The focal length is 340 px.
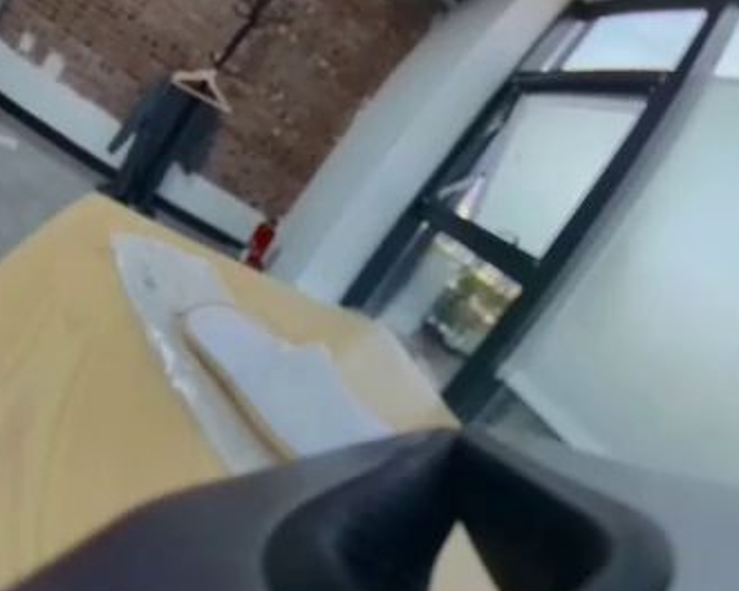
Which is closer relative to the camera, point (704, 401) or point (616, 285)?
point (704, 401)

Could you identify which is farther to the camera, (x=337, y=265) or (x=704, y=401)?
(x=337, y=265)

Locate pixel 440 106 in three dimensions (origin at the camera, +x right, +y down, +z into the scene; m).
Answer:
(0.308, -0.913, 1.445)

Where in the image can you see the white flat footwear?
(287,390)

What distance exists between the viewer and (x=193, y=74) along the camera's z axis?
1739 mm

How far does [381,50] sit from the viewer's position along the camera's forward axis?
2.198 metres

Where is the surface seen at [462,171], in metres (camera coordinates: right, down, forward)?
(0.455, -0.634, 1.585)

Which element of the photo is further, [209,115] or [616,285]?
[209,115]

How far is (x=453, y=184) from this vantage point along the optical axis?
1.600 m

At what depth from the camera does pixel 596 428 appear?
2.325 feet

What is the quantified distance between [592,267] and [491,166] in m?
0.863

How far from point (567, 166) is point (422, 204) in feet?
2.386

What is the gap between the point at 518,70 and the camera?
1.422 m

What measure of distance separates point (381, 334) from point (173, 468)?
0.533 m

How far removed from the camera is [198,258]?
0.522m

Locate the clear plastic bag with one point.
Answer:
[155,289]

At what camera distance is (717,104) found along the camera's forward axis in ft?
2.008

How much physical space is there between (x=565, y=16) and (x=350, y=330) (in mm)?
2070

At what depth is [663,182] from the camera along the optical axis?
733 millimetres
